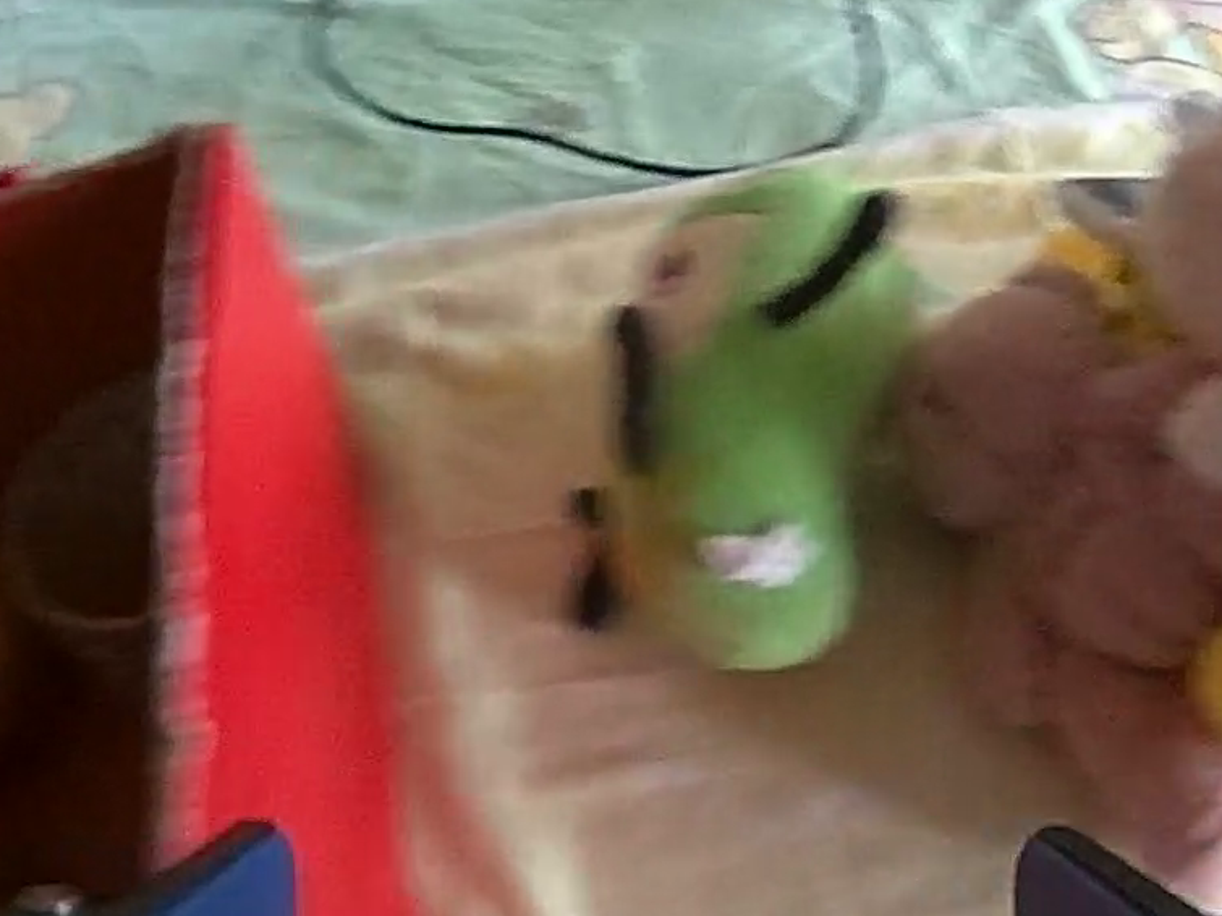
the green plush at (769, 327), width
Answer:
I'd put it at 60 millimeters.
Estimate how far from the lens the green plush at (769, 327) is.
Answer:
Approximately 269 millimeters.
